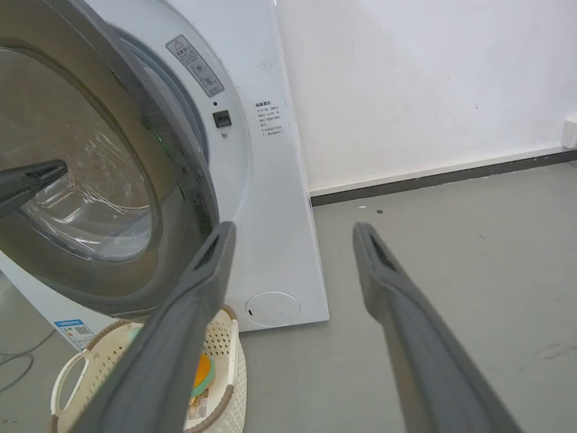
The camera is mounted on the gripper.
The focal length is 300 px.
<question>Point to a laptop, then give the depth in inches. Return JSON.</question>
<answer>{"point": null, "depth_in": null}</answer>
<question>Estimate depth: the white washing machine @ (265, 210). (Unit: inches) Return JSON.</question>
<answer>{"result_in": 18.9}</answer>
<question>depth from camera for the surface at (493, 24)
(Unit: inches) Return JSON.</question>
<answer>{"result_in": 30.4}</answer>
